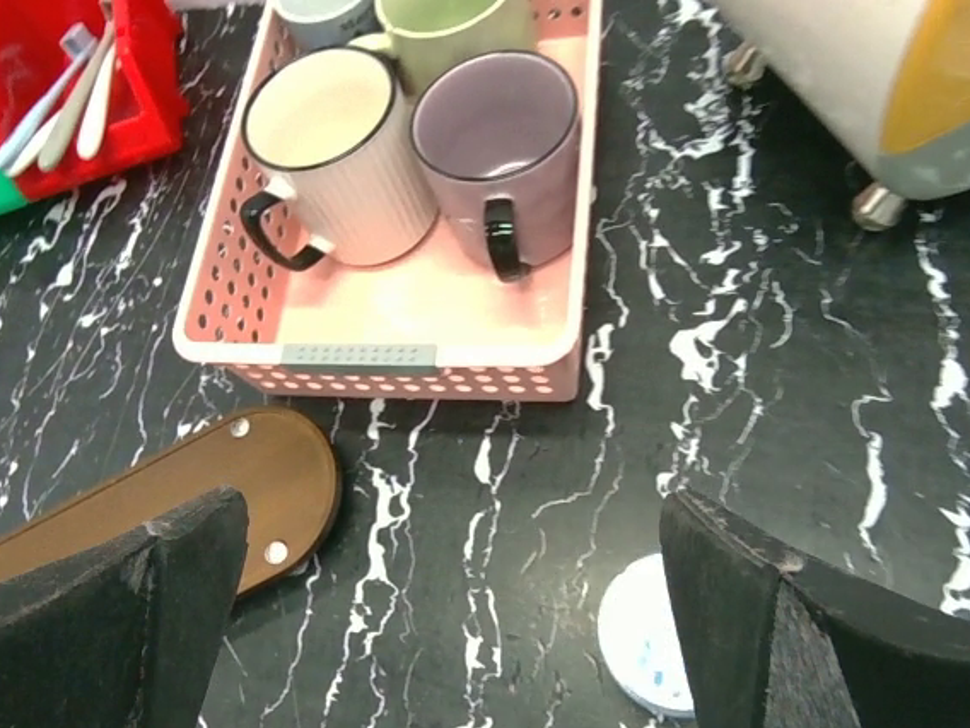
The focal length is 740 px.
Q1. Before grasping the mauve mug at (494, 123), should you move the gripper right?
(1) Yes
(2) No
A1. (1) Yes

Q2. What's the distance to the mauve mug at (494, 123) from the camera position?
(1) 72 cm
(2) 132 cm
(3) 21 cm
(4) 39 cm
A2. (4) 39 cm

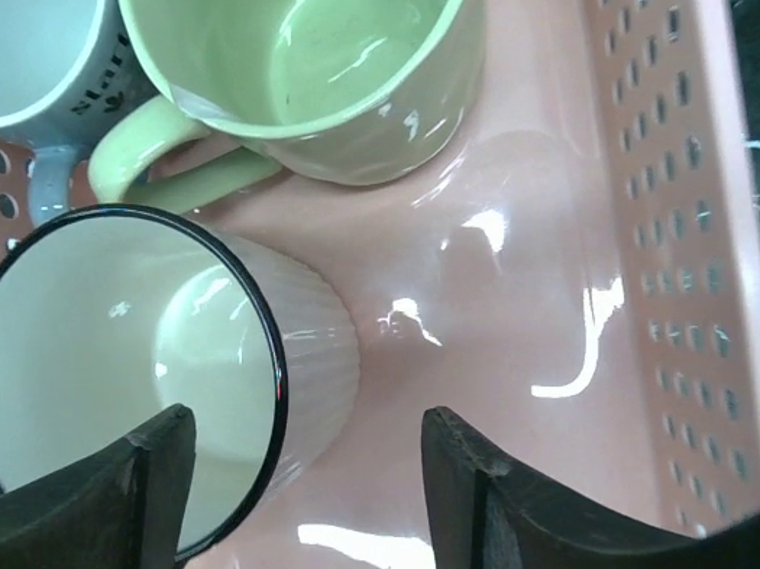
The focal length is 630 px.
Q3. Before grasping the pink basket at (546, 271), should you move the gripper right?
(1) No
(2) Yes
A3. (2) Yes

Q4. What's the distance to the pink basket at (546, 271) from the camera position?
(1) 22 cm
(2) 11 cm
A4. (1) 22 cm

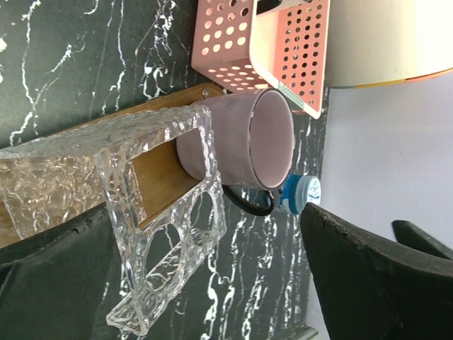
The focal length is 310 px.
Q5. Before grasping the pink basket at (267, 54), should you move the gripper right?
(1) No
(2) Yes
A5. (2) Yes

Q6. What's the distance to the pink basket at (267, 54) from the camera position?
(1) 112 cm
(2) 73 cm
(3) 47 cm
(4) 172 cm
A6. (3) 47 cm

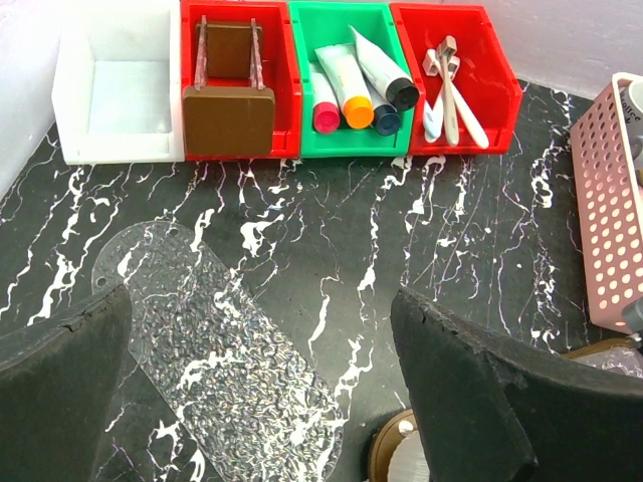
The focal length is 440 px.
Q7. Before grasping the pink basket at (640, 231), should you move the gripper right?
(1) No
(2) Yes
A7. (2) Yes

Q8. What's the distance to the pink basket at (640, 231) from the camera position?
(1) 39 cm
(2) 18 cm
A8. (1) 39 cm

